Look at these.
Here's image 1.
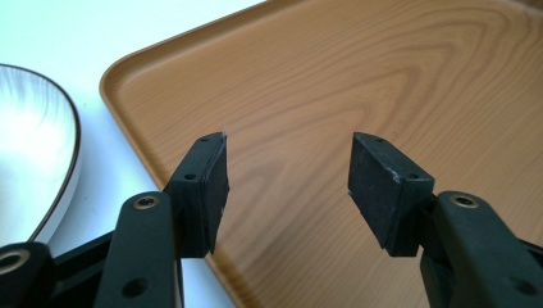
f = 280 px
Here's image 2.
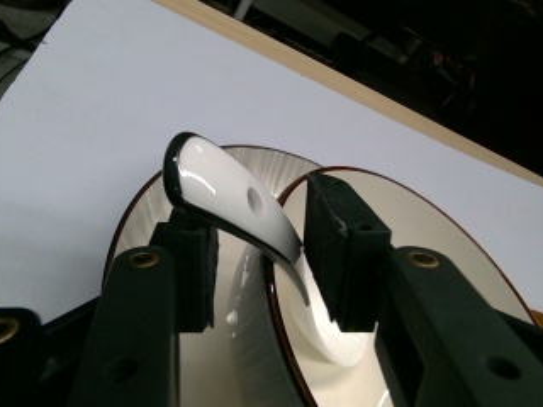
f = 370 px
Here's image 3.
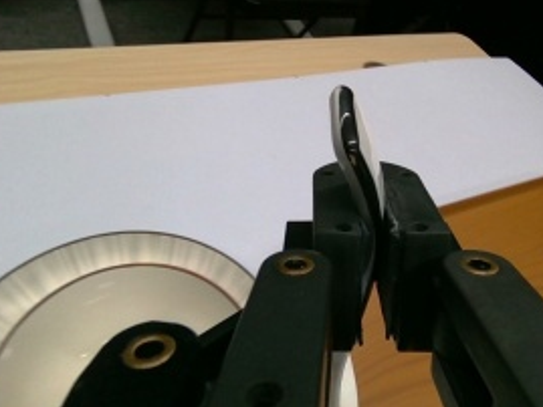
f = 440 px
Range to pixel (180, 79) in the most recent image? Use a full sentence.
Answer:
Pixel (180, 79) in the most recent image appears at a camera distance of 48.7cm.
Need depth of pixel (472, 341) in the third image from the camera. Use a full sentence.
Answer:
Pixel (472, 341) in the third image lies at roughly 6.1cm from the camera.
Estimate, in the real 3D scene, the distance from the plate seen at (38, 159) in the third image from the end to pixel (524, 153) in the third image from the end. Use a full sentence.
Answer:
Measured point to point, the plate seen at (38, 159) in the third image from the end and pixel (524, 153) in the third image from the end are 28.4cm apart.
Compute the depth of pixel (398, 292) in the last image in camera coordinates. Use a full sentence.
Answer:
Pixel (398, 292) in the last image sits 8.4cm from the camera.
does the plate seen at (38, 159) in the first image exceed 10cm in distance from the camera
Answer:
yes
